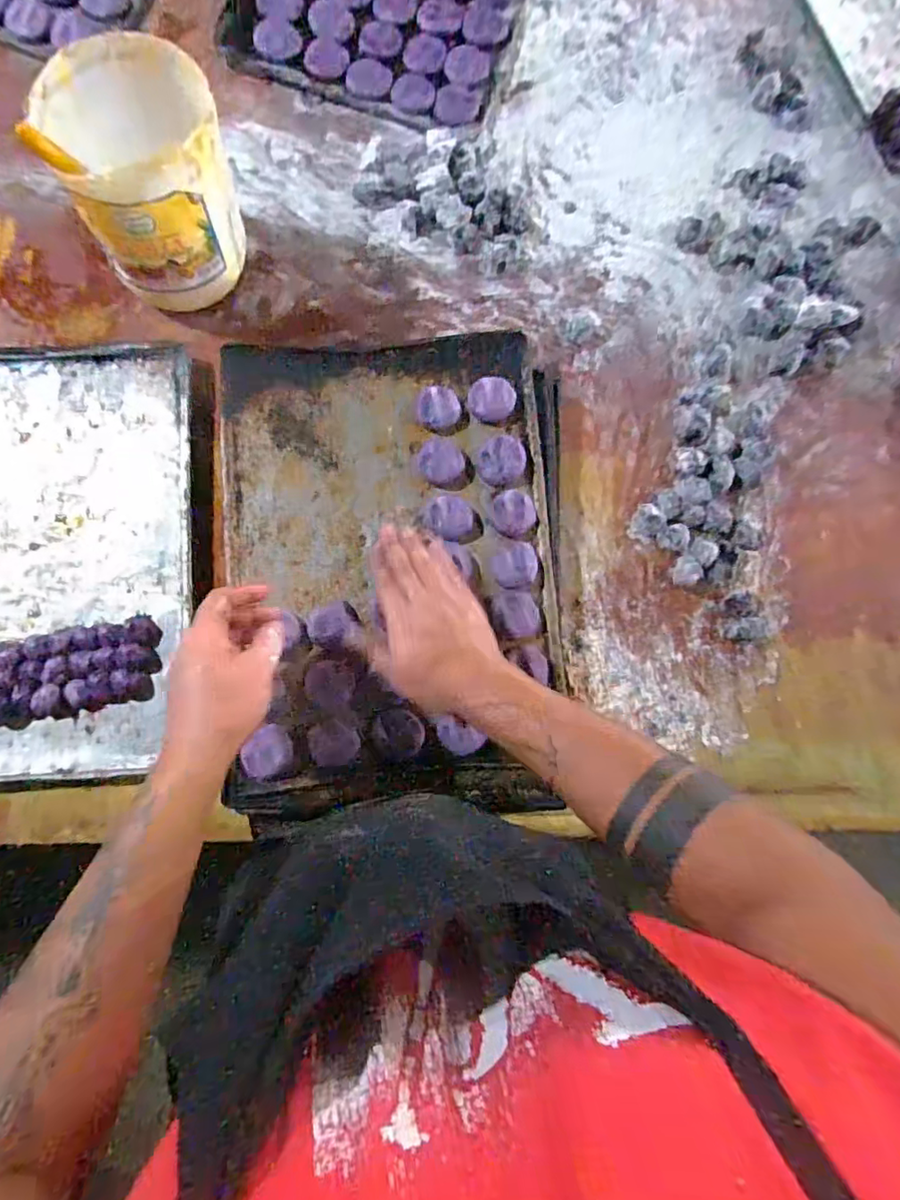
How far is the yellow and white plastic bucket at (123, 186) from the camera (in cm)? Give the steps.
Opposite edges: (58, 49), (231, 293)
True size ≈ 28.7 cm
Size in the image = √((231 - 58)² + (293 - 49)²) = 299 px
Focal length ≈ 550 px
Distance = focal length · true size / size in the image = 550 · 28.7 / 299 = 52.8 cm
